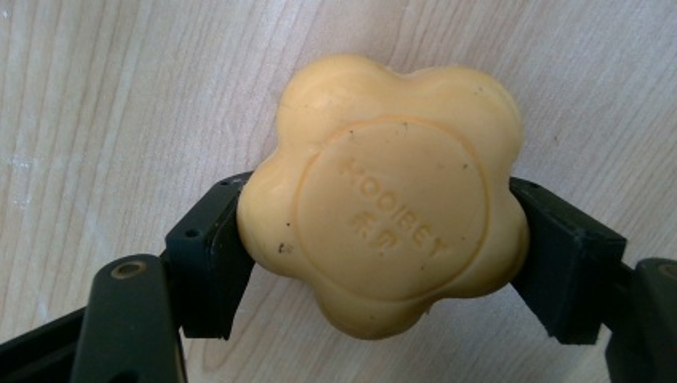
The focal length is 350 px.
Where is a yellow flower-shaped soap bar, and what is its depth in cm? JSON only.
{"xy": [382, 216], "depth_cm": 6.3}
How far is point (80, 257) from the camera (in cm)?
11.2
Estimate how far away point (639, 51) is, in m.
0.089
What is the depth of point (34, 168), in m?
0.105
